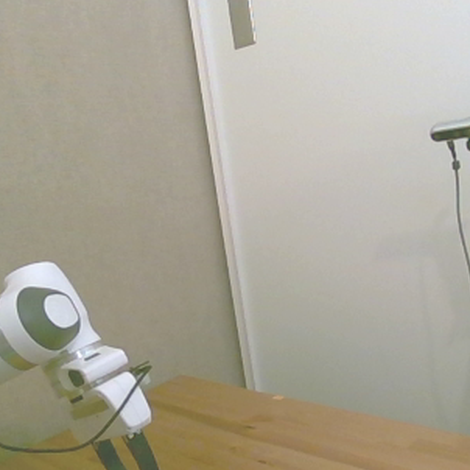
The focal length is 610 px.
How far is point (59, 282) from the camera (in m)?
0.81
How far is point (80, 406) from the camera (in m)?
0.86
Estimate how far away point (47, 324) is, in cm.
71.9
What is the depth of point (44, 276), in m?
0.80
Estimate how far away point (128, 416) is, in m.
0.76
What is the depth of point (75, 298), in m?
0.83
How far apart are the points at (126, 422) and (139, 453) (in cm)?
6.4
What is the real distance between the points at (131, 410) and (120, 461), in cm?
15.7
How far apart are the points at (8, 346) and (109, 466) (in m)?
0.26
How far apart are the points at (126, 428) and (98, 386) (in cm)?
6.3
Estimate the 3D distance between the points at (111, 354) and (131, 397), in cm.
6.7
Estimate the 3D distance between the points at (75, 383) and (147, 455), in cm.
13.3
